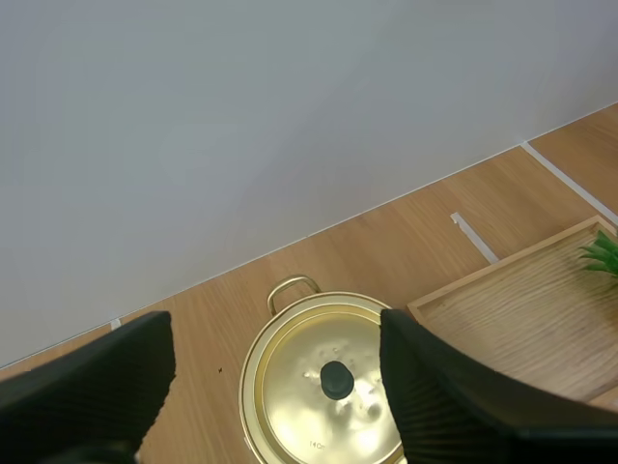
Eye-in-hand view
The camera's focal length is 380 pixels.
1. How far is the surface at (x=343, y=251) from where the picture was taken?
0.486 meters
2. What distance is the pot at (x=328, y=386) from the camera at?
0.300 meters
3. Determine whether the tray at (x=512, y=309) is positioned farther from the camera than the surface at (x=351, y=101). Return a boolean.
true
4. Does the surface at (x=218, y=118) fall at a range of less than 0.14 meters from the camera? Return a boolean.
false
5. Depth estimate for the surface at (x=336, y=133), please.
0.377 meters
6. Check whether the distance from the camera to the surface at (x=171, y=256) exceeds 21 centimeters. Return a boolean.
true
